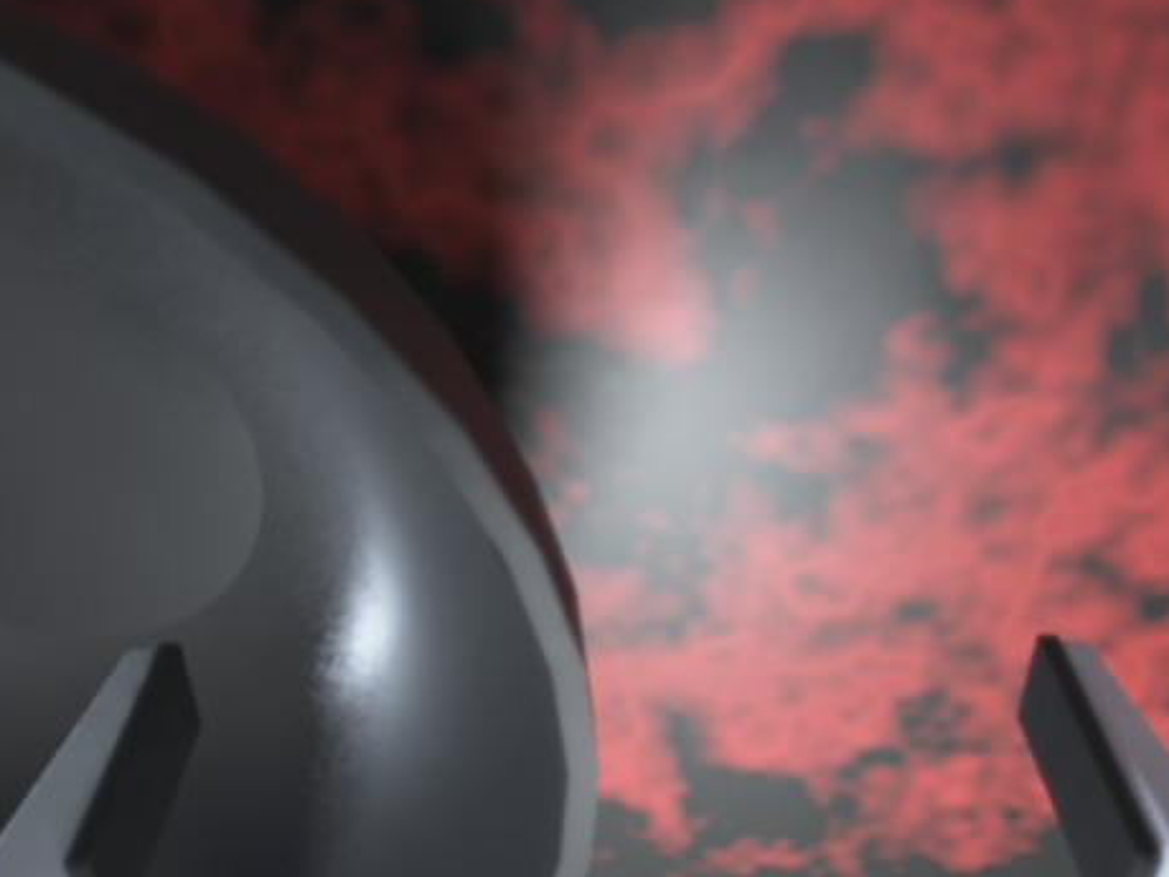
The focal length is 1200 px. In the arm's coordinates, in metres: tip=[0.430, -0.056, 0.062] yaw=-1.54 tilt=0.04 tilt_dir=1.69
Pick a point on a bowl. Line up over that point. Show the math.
Bowl: pixel (120, 494)
Where the gripper would land: (615, 471)
Offset right in the picture ≈ -0.068 m
Offset up in the picture ≈ -0.001 m
Picture right, in the arm's axes = (cos(yaw), sin(yaw)) = (cos(-1.54), sin(-1.54)) = (0.031, -1.000)
Picture up, in the arm's axes = (-sin(yaw), cos(yaw)) = (1.000, 0.031)
Move = offset right * picture right + offset up * picture up = -0.068 * (0.031, -1.000) + (-0.001) * (1.000, 0.031) = (-0.003, 0.068) m
New position = tip + move = (0.430, -0.056) + (-0.003, 0.068) = (0.427, 0.012) m
Length of the move = sqrt((-0.003)^2 + 0.068^2) = 0.068 m
Already lined up (within 0.02 m)? 0.068 >= 0.02, so no
